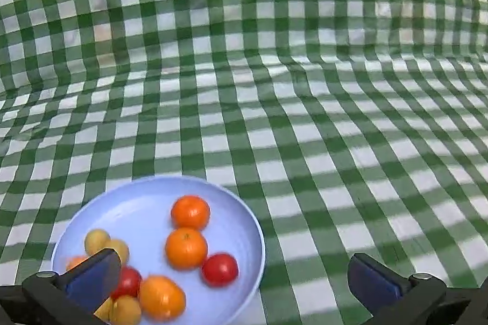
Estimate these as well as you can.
**Question:** How far does the orange fruit at 184,245 sit from the red fruit at 220,268?
**Answer:** 3.8 centimetres.

**Question:** For a 6 centimetres opening, is the red fruit at 220,268 narrow enough?
**Answer:** Yes.

**Question:** Let's figure out how wide the orange fruit at 184,245 is.
**Answer:** 3.8 centimetres.

